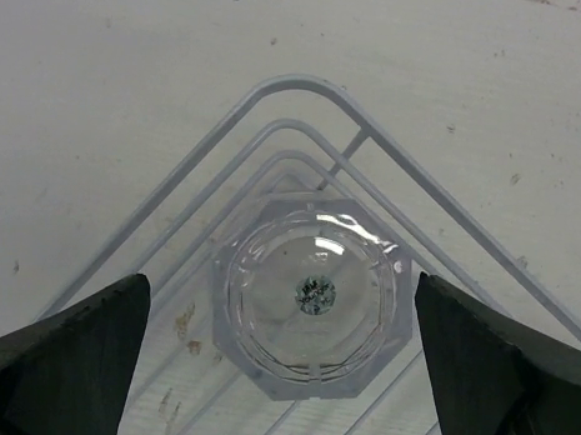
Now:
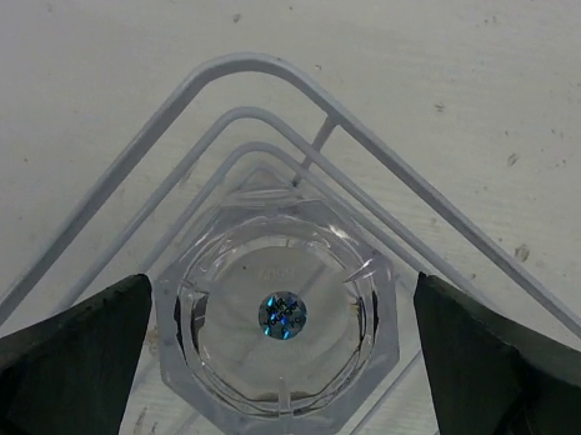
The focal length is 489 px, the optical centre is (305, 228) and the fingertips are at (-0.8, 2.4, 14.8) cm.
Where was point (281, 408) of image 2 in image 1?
[311, 374]
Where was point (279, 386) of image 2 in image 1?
[309, 355]
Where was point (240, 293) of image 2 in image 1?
[281, 273]
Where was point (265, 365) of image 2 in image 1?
[298, 336]
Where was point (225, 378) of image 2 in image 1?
[264, 345]
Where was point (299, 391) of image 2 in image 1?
[326, 361]
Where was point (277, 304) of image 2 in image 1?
[311, 284]
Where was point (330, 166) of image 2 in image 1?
[357, 173]
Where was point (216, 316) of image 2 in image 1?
[260, 292]
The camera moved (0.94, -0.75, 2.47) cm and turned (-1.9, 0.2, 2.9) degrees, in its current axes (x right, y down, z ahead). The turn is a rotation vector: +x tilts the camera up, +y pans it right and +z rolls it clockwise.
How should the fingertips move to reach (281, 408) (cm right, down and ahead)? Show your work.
Same point in image 1: (311, 374)
Lens distortion: small
Corrected for the turn = (311, 374) rotated by (1.9, -0.2, -2.9) degrees = (316, 356)
Disparity in y = 356 - 408 = -52 px
Pixels from centre = 356 - 228 = 128 px
Depth = (focal length * move down - pixels from centre * move ahead) / disparity = (489 * (-0.75) - 128 * 2.47) / (-52) = (-366.75 - 316.16) / (-52) = -682.91 / (-52) = 13.1 cm
Right of the camera = (x - centre x) * depth / focal length = (281 - 305) * 13.1 / 489 = -0.6 cm
Down from the camera = (y - centre y) * depth / focal length = (408 - 228) * 13.1 / 489 = 4.8 cm
From the fingertips = (right, down, depth) - fingertips = (-0.6, 4.8, 13.1) - (-0.8, 2.4, 14.8) = (0.2, 2.4, -1.7) cm
Between the fingers? maybe
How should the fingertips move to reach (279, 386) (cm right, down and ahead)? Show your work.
Same point in image 1: (309, 355)
Lens distortion: small
Corrected for the turn = (309, 355) rotated by (1.9, -0.2, -2.9) degrees = (313, 338)
Disparity in y = 338 - 386 = -48 px
Pixels from centre = 338 - 228 = 110 px
Depth = (focal length * move down - pixels from centre * move ahead) / disparity = (489 * (-0.75) - 110 * 2.47) / (-48) = (-366.75 - 271.7) / (-48) = -638.45 / (-48) = 13.3 cm
Right of the camera = (x - centre x) * depth / focal length = (279 - 305) * 13.3 / 489 = -0.7 cm
Down from the camera = (y - centre y) * depth / focal length = (386 - 228) * 13.3 / 489 = 4.3 cm
From the fingertips = (right, down, depth) - fingertips = (-0.7, 4.3, 13.3) - (-0.8, 2.4, 14.8) = (0.1, 1.9, -1.5) cm
Between the fingers? yes
